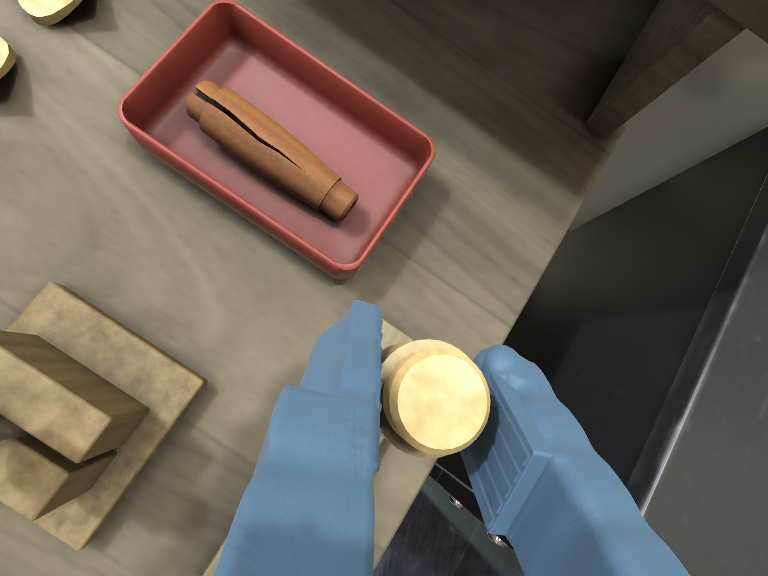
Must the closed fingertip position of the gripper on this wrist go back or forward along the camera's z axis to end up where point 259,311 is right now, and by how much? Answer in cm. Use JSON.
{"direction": "forward", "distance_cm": 12.4}

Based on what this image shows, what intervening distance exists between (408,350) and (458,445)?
27 mm

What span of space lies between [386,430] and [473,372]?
0.090 feet

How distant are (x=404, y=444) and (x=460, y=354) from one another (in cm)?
2.8

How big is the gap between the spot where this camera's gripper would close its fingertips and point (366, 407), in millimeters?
58

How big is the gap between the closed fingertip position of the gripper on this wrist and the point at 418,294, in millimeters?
145

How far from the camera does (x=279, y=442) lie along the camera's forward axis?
77 millimetres

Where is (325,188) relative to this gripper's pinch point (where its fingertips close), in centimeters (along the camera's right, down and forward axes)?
(-3.0, -7.8, 11.3)

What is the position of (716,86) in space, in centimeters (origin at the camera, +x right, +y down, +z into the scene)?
(31.1, -18.8, 42.2)

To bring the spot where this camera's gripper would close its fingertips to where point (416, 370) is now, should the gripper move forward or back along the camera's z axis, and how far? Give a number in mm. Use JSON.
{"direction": "back", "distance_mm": 43}

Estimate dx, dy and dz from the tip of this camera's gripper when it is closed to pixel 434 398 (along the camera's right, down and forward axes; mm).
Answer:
(16, 6, -44)

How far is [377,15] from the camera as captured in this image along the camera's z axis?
32.2 centimetres

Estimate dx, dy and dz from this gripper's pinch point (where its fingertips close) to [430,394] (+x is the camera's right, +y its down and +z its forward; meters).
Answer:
(0.015, 0.005, -0.044)

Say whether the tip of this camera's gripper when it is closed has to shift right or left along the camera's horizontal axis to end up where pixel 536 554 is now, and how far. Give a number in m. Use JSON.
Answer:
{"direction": "right", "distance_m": 0.039}

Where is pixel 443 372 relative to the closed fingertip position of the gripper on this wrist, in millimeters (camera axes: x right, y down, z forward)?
(19, 0, -43)

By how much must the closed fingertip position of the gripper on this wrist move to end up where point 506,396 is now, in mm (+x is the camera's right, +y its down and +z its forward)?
(37, 9, -28)

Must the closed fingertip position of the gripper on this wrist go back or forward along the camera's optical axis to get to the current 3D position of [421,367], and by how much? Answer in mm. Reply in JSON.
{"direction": "back", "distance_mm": 43}

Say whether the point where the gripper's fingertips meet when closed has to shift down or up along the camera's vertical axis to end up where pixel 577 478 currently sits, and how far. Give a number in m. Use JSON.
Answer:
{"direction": "down", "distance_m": 0.021}

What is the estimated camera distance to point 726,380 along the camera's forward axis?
0.29m

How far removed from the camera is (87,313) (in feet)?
0.80
